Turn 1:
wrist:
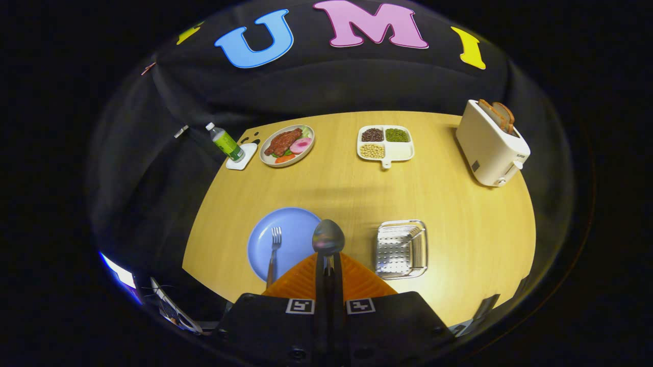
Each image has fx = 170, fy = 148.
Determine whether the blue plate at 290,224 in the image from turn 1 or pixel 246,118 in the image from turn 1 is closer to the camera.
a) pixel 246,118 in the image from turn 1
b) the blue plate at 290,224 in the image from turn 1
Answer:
b) the blue plate at 290,224 in the image from turn 1
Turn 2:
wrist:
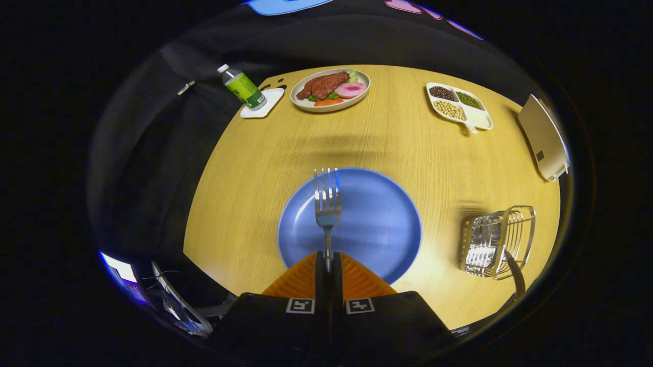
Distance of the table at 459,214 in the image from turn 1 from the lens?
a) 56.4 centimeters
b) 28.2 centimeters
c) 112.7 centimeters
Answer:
b) 28.2 centimeters
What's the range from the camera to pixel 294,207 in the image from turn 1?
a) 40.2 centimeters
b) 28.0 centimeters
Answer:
a) 40.2 centimeters
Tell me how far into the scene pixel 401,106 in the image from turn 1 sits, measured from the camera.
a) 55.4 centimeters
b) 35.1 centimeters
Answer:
a) 55.4 centimeters
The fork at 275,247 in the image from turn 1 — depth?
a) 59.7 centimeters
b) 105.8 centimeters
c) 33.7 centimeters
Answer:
c) 33.7 centimeters
